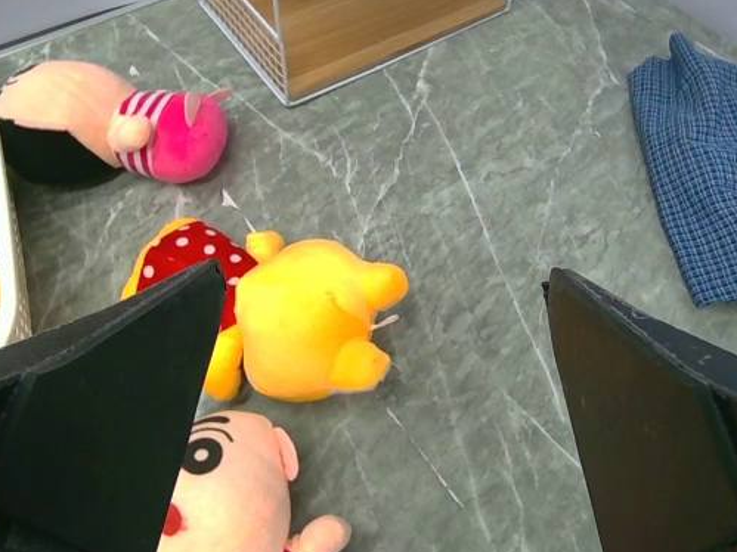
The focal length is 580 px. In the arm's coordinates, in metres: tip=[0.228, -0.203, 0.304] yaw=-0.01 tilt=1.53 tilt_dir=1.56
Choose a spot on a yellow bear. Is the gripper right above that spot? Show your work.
Yellow bear: at (312, 298)
Spot straight below the gripper: (357, 499)
Error right in the picture ~ -0.037 m
Error up in the picture ~ 0.100 m
Picture right, in the arm's axes = (cos(yaw), sin(yaw)) = (cos(-0.01), sin(-0.01)) = (1.000, -0.010)
Picture up, in the arm's axes = (-sin(yaw), cos(yaw)) = (0.010, 1.000)
Move = error right * picture right + error up * picture up = -0.037 * (1.000, -0.010) + 0.100 * (0.010, 1.000) = (-0.036, 0.100) m
New position = tip + move = (0.228, -0.203) + (-0.036, 0.100) = (0.192, -0.103) m
Distance to move = sqrt((-0.036)**2 + 0.100**2) = 0.106 m
Lined up (within 0.02 m)? 0.106 >= 0.02, so no
